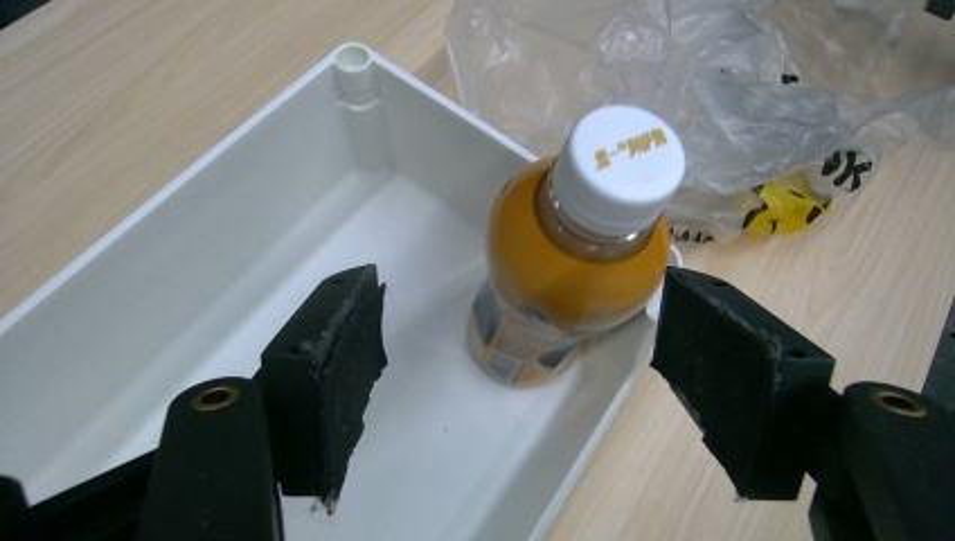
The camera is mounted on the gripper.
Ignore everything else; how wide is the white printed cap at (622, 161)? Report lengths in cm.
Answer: Probably around 2.8 cm.
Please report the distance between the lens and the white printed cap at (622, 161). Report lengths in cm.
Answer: I'd estimate 11.7 cm.
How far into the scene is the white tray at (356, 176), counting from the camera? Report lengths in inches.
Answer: The camera is 11.8 in from the white tray at (356, 176).
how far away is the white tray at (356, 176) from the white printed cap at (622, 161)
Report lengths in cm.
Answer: I get 21.4 cm.
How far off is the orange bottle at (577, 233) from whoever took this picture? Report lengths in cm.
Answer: Approximately 13.1 cm.
